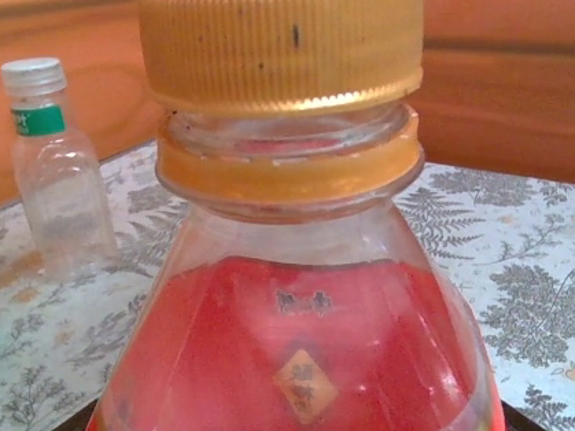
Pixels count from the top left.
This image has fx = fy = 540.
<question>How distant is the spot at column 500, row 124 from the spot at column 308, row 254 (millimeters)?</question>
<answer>Approximately 601 millimeters.</answer>
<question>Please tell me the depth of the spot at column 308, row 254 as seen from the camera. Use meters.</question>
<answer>Approximately 0.071 meters.</answer>
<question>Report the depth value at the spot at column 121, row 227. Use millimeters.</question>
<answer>Approximately 502 millimeters.</answer>
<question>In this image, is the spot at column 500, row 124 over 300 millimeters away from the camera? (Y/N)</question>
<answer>Y.</answer>
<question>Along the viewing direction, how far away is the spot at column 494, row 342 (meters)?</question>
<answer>Approximately 0.335 meters.</answer>
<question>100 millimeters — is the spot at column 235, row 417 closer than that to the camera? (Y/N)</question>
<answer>Y.</answer>
